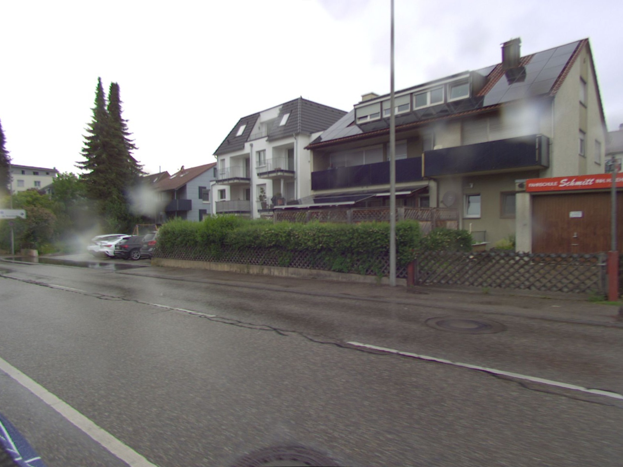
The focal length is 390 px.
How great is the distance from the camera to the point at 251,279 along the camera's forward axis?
13.0 m

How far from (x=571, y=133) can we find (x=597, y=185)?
8565mm

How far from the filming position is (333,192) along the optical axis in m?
25.1

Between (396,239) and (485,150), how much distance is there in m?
9.32

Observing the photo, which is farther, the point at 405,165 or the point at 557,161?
the point at 405,165

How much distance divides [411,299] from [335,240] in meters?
2.79

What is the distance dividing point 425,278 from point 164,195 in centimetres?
4445

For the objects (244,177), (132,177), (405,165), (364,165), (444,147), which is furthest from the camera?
(132,177)

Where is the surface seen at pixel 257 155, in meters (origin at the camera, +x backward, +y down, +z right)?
(-33.55, -6.52, -4.72)

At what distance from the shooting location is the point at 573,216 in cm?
1227

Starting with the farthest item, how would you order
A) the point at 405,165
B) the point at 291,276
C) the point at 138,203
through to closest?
the point at 138,203 > the point at 405,165 > the point at 291,276

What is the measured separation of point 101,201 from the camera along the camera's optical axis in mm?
39458

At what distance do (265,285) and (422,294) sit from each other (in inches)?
178

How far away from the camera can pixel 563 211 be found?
1246 cm

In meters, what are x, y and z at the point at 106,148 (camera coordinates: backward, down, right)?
(-39.56, -8.42, -20.99)

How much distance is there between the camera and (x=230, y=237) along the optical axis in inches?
578

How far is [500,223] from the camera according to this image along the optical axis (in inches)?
707

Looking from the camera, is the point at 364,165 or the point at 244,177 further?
the point at 244,177

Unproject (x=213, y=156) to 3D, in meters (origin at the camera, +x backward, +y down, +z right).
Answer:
(-37.55, -7.28, -9.50)

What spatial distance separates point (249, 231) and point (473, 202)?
11.5 metres

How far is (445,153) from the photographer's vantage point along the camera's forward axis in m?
18.4

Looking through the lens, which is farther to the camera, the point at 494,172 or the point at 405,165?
the point at 405,165

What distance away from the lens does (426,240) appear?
11644mm
